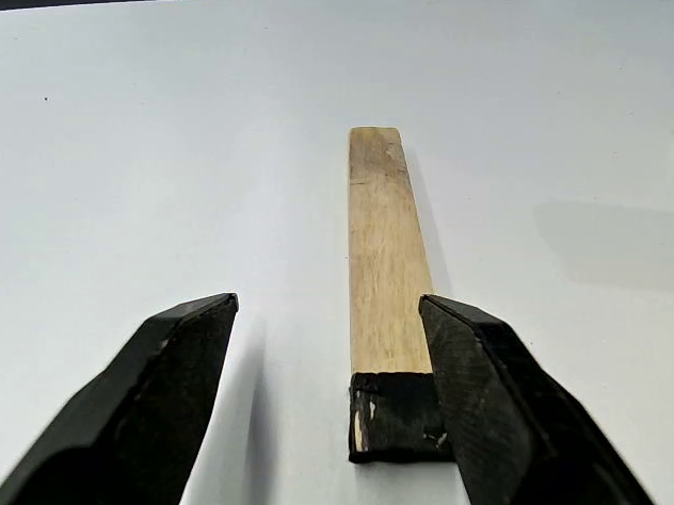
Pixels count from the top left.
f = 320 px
what is distance of the spot at (383, 391) to the camera
Options: 8.7cm | 4.0cm
Answer: 8.7cm
what is distance of the thin stick located at (386, 265) to the camera
Options: 11.2cm | 5.5cm
Answer: 11.2cm
what is distance of the spot at (428, 280) to the camera
Options: 10.8cm | 5.3cm | 21.9cm | 44.4cm
Answer: 10.8cm
what is distance of the spot at (357, 414) to the camera
Options: 8.4cm | 26.7cm | 12.4cm | 18.2cm
Answer: 8.4cm
what is distance of the spot at (158, 347) to the camera
Options: 2.5cm | 9.7cm | 4.0cm | 6.2cm
Answer: 6.2cm
what is distance of the spot at (495, 213) to the camera
Options: 14.5cm | 26.5cm
Answer: 14.5cm
What's the length of the vector from the thin stick located at (386, 265) to the spot at (495, 213)?
Options: 0.7cm | 1.5cm | 3.2cm | 6.6cm
Answer: 6.6cm
